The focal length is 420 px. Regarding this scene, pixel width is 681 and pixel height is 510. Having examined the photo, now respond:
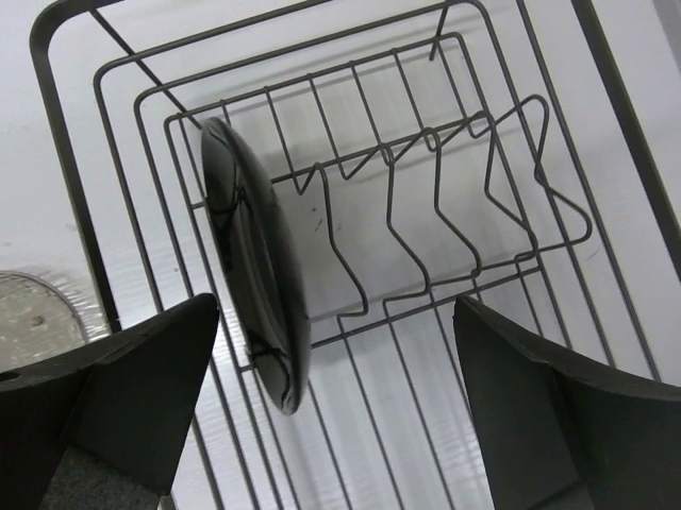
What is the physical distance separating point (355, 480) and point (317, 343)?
0.314ft

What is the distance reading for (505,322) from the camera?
11.5 cm

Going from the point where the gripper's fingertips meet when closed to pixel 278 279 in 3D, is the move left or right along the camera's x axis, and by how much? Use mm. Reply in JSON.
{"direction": "left", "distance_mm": 20}

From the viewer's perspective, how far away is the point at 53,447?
0.228ft

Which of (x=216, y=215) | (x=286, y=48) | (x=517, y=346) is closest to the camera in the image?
(x=517, y=346)

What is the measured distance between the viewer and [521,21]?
307mm

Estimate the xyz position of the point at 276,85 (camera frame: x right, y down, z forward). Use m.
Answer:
(-0.053, -0.119, 0.296)

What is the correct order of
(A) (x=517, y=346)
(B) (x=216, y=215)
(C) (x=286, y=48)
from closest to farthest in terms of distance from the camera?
1. (A) (x=517, y=346)
2. (B) (x=216, y=215)
3. (C) (x=286, y=48)

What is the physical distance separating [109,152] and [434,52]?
24.4 cm

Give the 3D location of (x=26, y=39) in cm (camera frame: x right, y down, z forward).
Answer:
(-23.5, -15.4, 30.0)

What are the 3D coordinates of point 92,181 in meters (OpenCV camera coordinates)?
(-0.183, -0.050, 0.293)

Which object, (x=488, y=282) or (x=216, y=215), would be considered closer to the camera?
(x=216, y=215)

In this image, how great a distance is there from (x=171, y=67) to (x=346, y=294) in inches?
8.18

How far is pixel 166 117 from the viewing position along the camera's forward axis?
0.298 metres

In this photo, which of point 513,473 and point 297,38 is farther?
point 297,38

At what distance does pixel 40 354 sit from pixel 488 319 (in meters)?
0.306

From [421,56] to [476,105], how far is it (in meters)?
0.053

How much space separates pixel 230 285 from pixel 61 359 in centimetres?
15.5

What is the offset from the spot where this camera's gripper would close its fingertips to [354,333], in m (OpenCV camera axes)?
(0.009, 0.037, 0.139)

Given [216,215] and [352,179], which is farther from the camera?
[352,179]

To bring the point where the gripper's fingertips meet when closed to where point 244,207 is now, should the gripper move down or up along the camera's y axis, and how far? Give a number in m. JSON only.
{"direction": "up", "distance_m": 0.036}

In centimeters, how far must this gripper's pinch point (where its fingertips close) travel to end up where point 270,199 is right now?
4.6

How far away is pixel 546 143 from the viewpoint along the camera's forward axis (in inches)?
11.80

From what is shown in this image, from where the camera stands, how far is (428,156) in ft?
0.976

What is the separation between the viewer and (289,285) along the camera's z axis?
0.152m

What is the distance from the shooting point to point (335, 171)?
0.296 metres

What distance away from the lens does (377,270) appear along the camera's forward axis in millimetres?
291
